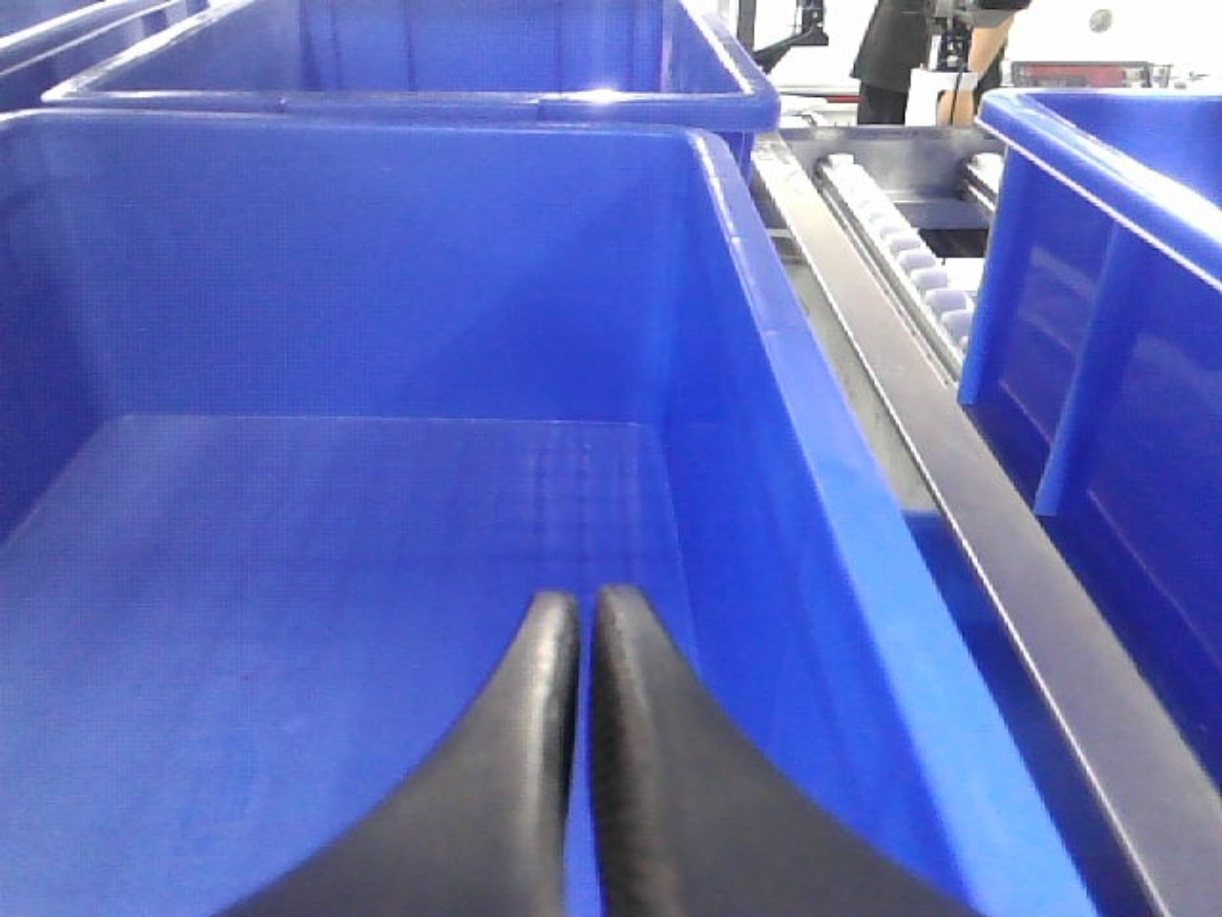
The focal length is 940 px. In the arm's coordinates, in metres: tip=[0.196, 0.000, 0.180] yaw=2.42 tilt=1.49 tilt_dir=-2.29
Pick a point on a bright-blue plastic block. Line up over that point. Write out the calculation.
Bright-blue plastic block: pixel (1093, 373)
Where the gripper would land: below the image
Gap right in the image ≈ 0.219 m
Gap up in the image ≈ 0.271 m
Image right, in the arm's axes = (cos(yaw), sin(yaw)) = (cos(2.42), sin(2.42)) = (-0.751, 0.661)
Image up, in the arm's axes = (-sin(yaw), cos(yaw)) = (-0.661, -0.751)
Move = gap right · image right + gap up · image up = 0.219 · (-0.751, 0.661) + 0.271 · (-0.661, -0.751) = (-0.344, -0.059) m
Target = tip + move = (0.196, 0.000) + (-0.344, -0.059) = (-0.148, -0.059) m
Length of the move = √((-0.344)² + (-0.059)²) = 0.349 m
Lined up to begin with (within 0.02 m)? 0.349 ≥ 0.02, so no
